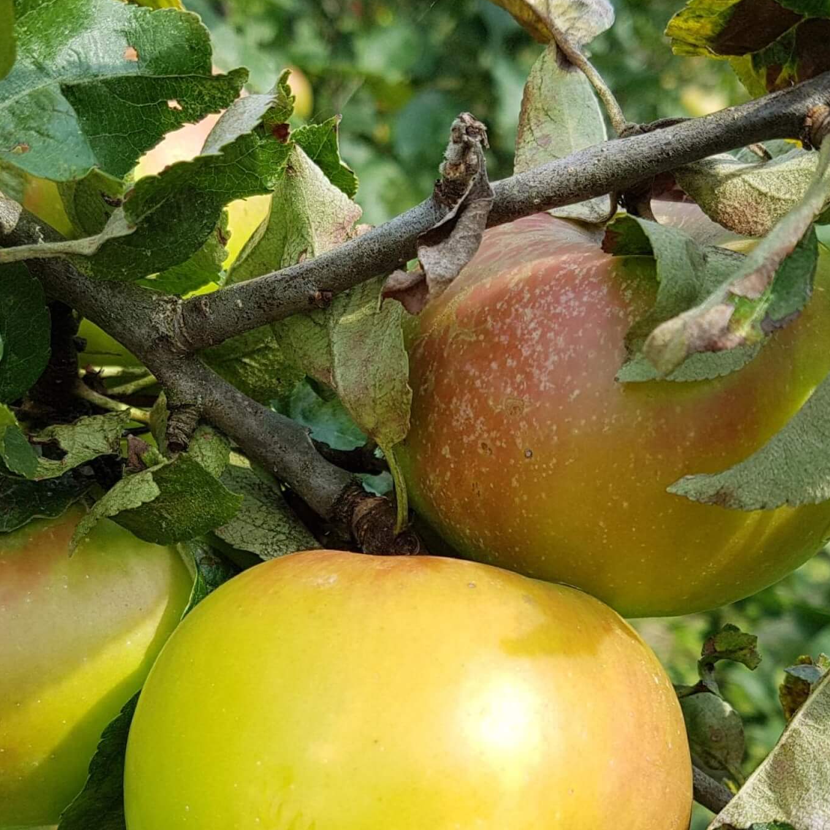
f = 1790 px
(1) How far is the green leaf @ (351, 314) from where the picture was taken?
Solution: 28.9 cm
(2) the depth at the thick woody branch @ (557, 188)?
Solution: 27.6 cm
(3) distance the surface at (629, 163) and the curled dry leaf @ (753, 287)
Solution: 3.9 cm
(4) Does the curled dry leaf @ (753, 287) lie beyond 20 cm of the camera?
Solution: yep
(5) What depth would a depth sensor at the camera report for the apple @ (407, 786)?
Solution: 26.9 cm
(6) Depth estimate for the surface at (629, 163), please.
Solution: 27.2 cm
